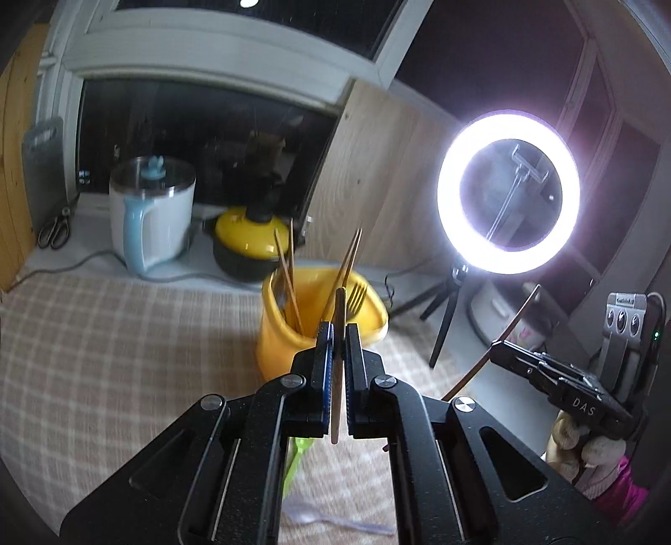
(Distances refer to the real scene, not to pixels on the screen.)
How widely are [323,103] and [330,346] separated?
51.0cm

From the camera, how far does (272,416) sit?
61 millimetres

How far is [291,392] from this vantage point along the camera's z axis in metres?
0.07

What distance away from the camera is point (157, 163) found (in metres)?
0.33

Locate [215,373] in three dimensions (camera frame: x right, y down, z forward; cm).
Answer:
(-16.3, 14.5, 30.2)

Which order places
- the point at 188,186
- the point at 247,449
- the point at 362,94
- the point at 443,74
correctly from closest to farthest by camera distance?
the point at 247,449, the point at 188,186, the point at 362,94, the point at 443,74

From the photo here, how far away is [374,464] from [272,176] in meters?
0.61

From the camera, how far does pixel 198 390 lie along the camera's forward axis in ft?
0.89

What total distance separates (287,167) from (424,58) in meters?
0.44

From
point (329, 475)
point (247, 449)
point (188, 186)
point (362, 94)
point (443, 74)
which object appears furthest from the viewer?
point (443, 74)

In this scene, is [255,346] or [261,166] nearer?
[255,346]

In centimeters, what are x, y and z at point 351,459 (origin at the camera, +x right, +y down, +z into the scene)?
(2.0, 25.7, 27.5)

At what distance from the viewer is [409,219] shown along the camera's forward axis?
64.7cm

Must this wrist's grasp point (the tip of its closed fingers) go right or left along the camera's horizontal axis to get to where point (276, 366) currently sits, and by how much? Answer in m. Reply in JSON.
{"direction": "left", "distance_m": 0.070}

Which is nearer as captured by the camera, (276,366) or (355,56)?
(276,366)

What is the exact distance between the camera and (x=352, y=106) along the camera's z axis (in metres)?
0.44

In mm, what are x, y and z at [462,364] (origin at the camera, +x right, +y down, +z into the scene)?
(285, 223, 509)

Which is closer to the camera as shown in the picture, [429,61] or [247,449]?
[247,449]

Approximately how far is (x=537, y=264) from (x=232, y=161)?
0.65 meters

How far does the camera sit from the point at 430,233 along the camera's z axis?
2.300 ft

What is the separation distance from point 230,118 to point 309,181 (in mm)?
250

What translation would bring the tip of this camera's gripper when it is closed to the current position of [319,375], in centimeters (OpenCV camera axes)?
(-0.5, 0.2, -4.7)

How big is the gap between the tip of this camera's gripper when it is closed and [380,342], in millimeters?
373

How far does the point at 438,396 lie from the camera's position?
0.42 m

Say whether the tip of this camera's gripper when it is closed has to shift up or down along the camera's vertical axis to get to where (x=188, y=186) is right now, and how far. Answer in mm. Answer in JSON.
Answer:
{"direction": "up", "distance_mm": 169}

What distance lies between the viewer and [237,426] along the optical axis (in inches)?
2.49

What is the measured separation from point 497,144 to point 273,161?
46.4cm
